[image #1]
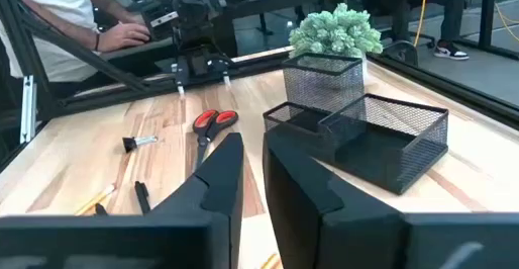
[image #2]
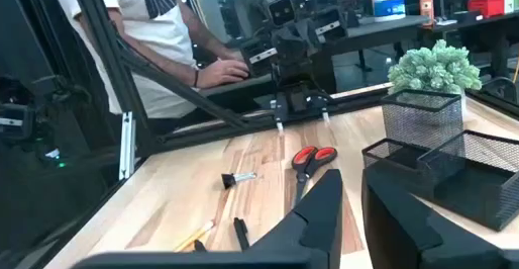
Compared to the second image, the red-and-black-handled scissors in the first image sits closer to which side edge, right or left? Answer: Left
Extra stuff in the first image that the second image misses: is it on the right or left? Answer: Right
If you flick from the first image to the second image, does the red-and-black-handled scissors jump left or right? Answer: Right
